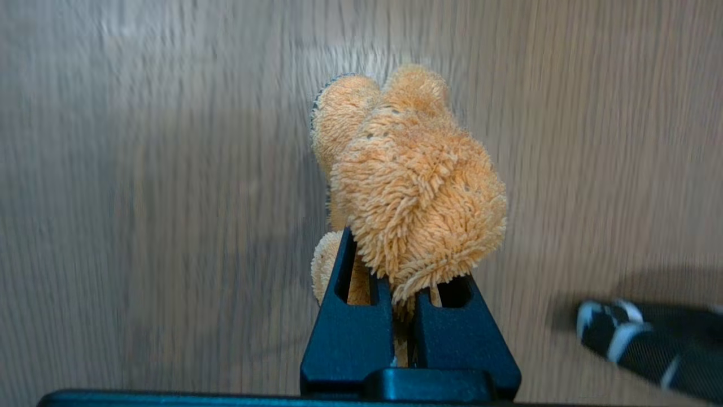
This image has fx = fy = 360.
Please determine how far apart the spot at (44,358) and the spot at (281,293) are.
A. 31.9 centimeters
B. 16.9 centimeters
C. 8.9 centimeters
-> B
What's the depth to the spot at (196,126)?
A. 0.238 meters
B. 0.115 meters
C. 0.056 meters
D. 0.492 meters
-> A
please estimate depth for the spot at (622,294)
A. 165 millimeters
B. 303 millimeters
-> B
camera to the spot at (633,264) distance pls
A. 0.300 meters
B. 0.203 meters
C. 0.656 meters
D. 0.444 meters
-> A
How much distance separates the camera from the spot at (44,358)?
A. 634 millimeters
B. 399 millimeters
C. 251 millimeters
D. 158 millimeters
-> C
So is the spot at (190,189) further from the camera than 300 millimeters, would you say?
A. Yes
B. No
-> B
